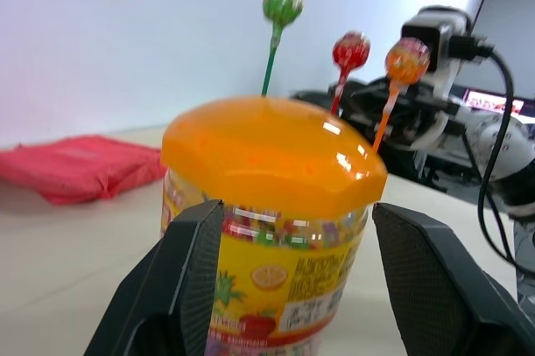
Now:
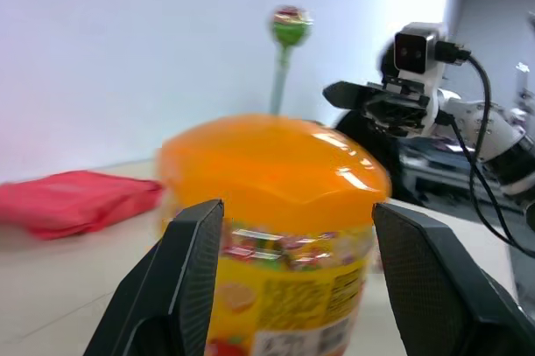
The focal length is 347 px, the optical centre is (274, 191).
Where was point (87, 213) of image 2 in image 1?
[99, 181]
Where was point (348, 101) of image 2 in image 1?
moved
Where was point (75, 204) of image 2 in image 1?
[88, 171]
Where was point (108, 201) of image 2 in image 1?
[120, 169]
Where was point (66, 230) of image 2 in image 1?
[80, 197]
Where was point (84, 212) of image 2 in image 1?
[97, 179]
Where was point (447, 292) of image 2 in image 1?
on the gripper
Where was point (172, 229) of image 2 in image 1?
on the gripper
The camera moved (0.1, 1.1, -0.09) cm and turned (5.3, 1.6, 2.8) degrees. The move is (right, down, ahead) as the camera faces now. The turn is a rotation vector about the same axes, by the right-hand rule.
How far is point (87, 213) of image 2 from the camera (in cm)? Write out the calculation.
In image 1: (99, 181)
Lens distortion: small
Corrected for the turn = (99, 181) rotated by (-5.3, -1.6, -2.8) degrees = (87, 222)
Parallax in y = 222 - 213 = 9 px, too small to triangulate
Estimated depth ≈ 44.1 cm
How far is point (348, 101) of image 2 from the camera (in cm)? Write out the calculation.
In image 1: it moved, so can't triangulate
Estimated depth ≈ 39.8 cm
